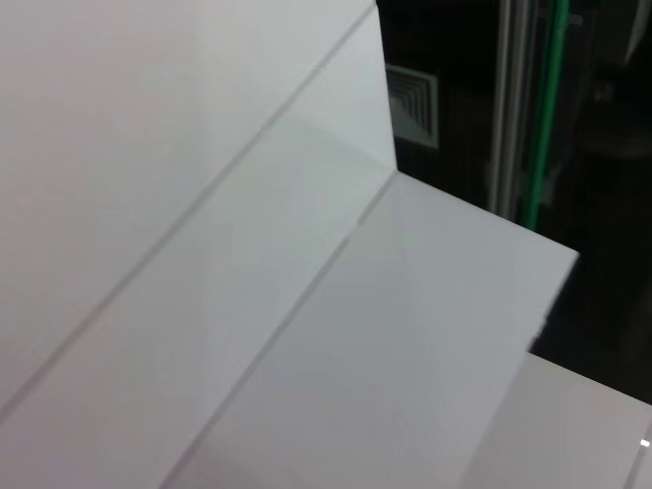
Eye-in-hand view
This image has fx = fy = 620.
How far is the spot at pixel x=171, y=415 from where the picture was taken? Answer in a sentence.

Its depth is about 922 millimetres.

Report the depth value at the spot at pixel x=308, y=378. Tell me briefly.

Roughly 1035 millimetres from the viewpoint.

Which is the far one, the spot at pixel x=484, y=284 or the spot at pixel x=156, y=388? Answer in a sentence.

The spot at pixel x=484, y=284 is further away.

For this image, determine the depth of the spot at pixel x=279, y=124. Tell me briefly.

879 millimetres or so.

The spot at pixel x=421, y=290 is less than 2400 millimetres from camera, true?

yep

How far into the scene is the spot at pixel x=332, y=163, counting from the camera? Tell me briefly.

1037 millimetres or so.

